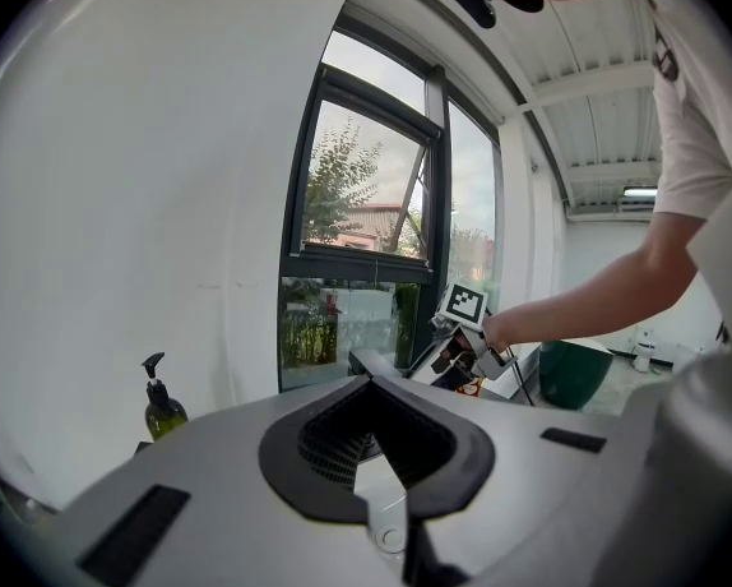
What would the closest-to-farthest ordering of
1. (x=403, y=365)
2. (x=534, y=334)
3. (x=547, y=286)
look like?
(x=534, y=334) → (x=403, y=365) → (x=547, y=286)

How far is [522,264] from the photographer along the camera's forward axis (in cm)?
118.5

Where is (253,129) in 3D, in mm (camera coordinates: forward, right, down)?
(276, -227, -322)

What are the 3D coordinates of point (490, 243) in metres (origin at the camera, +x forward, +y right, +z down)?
(1.523, 1.126, -0.450)

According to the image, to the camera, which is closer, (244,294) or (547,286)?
(244,294)

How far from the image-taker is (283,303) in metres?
0.770

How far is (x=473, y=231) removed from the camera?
135.4cm

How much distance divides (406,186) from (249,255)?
858 mm

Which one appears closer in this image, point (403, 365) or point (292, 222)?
point (292, 222)

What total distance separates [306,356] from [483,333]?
0.807 metres

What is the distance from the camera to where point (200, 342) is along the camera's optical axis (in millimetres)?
294

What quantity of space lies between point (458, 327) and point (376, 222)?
2.269ft

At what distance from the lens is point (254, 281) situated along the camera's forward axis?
13.09 inches

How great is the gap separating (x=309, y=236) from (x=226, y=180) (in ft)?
1.365

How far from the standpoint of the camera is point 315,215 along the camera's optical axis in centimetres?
69.1

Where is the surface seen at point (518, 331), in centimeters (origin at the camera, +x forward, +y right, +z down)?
(25.8, 24.4, 6.3)

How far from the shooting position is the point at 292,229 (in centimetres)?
59.2

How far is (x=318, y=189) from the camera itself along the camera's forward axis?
683mm

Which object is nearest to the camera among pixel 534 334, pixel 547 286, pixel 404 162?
pixel 534 334

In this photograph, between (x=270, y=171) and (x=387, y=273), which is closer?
(x=270, y=171)

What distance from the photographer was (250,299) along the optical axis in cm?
33.3

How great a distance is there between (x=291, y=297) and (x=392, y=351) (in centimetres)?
65.1

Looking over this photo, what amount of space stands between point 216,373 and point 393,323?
0.875 meters
